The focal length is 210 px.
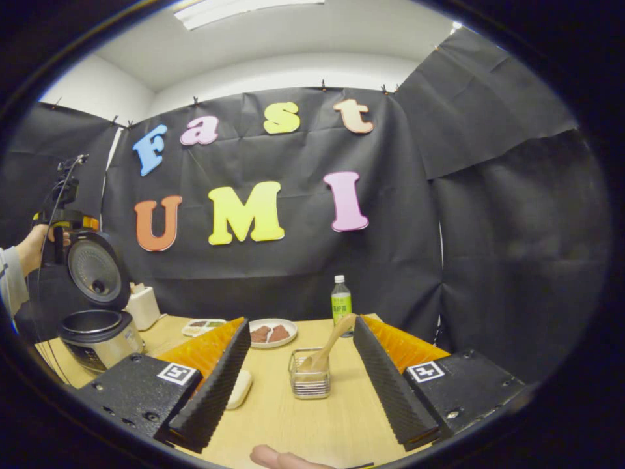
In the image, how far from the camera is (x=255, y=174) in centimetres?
94.7

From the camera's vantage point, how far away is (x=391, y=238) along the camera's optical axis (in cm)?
91.4

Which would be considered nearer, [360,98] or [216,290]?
[216,290]

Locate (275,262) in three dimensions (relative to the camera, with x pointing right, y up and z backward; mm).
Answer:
(-160, -138, -895)

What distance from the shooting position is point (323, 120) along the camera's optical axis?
977 mm

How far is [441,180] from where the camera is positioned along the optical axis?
0.848 metres

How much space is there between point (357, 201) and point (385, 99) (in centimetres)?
82.7

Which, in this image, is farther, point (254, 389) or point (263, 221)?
point (263, 221)

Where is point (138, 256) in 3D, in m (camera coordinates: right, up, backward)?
(-0.918, -0.131, -0.816)

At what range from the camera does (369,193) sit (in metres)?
0.923

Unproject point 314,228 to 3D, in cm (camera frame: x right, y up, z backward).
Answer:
(1.0, 2.8, -91.5)

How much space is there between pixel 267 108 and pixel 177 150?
587 mm

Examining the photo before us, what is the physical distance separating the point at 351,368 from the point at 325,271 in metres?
0.530

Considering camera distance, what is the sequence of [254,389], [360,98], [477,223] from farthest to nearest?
[360,98] > [477,223] > [254,389]

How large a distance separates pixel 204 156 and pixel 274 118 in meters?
0.450

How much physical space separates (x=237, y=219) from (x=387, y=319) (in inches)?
35.12

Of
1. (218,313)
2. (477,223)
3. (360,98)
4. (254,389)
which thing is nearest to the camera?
(254,389)

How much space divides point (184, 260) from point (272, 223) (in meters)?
0.478

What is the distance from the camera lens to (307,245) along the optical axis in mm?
906

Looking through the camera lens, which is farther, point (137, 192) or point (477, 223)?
point (137, 192)

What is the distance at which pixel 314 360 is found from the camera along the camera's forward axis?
0.316m

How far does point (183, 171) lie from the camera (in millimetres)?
893

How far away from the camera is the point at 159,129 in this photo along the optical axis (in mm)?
895
